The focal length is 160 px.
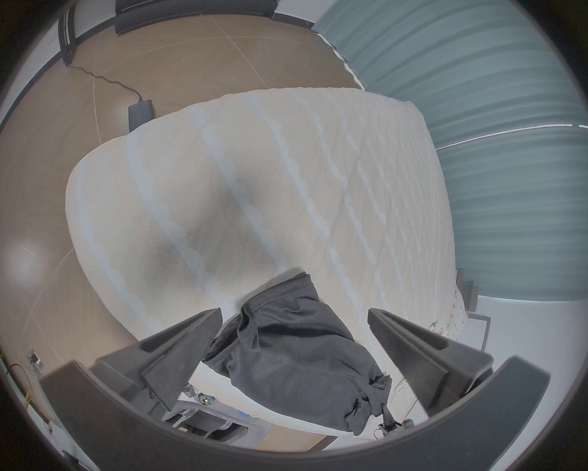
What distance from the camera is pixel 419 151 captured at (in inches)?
19.84

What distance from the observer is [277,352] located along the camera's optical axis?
0.538ft

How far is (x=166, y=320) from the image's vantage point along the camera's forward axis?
0.386 feet

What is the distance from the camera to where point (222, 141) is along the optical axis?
145 millimetres

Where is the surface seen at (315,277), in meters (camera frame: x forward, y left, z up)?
(0.209, -0.030, -0.056)

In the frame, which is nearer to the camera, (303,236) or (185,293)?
(185,293)

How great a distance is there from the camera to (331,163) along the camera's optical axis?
0.23 meters

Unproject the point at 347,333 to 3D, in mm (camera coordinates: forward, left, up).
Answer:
(221, -87, -156)

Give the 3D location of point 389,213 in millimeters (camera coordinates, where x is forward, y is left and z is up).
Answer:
(314, -211, 49)

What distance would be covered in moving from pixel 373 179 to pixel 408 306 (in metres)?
0.39

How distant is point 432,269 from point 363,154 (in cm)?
57.0

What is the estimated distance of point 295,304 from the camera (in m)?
0.18

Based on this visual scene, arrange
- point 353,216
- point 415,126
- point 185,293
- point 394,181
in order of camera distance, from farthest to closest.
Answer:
point 415,126 → point 394,181 → point 353,216 → point 185,293

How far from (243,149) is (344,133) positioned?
0.636ft

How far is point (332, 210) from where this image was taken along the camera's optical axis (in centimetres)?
22.6

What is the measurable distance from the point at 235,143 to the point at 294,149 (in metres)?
0.08

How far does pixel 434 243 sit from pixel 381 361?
1.654 ft

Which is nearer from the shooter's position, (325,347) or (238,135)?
(238,135)

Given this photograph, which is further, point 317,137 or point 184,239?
point 317,137

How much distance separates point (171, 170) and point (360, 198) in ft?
0.89

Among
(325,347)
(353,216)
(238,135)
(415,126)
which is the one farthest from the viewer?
(415,126)

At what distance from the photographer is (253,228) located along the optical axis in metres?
0.17

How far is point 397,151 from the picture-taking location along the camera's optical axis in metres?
0.37
